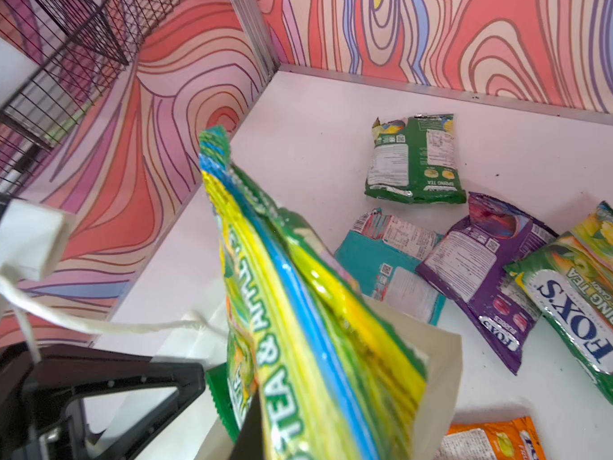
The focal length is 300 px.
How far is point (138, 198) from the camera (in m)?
0.558
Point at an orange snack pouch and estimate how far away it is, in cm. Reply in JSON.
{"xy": [482, 448], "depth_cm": 28.5}
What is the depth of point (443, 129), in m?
0.461
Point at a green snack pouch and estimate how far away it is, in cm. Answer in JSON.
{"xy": [413, 161], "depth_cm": 43.8}
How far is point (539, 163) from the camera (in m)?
0.419
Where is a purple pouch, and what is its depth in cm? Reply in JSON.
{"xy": [497, 235], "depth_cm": 34.6}
